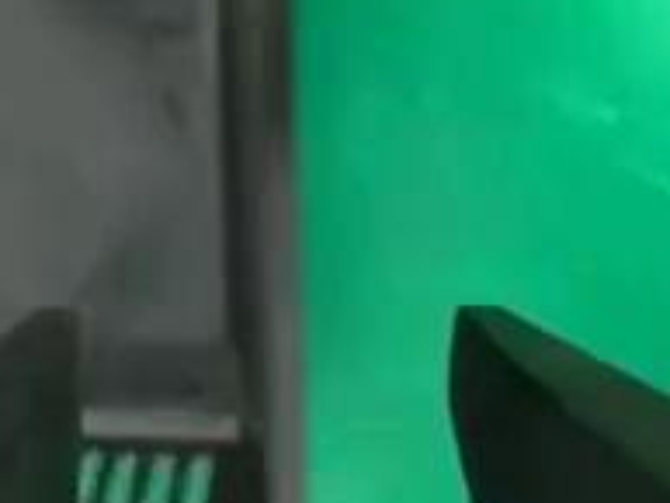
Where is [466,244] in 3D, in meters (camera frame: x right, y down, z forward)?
(0.021, -0.002, 0.197)

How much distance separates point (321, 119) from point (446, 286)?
3.7 cm

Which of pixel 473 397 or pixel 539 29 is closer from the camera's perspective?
pixel 473 397

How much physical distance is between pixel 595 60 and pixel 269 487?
0.083 metres

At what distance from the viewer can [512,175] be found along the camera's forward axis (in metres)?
0.192

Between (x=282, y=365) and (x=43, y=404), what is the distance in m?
0.070

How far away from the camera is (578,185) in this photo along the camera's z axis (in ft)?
0.631

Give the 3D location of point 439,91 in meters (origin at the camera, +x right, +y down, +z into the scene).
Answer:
(0.016, -0.026, 0.186)

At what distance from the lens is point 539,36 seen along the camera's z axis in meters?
0.182

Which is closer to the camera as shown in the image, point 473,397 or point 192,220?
point 473,397

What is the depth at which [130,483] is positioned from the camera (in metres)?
0.208

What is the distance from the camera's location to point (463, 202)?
194 millimetres

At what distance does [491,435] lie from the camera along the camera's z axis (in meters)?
0.100

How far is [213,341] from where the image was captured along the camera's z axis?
20.6 cm

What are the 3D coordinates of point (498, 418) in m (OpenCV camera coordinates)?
(0.013, 0.014, 0.099)

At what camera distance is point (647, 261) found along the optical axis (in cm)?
19.7

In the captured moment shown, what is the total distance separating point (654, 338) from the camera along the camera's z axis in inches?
8.02

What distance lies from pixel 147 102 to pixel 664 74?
83mm

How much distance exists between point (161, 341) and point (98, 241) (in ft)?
0.074

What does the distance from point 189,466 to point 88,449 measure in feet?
0.066
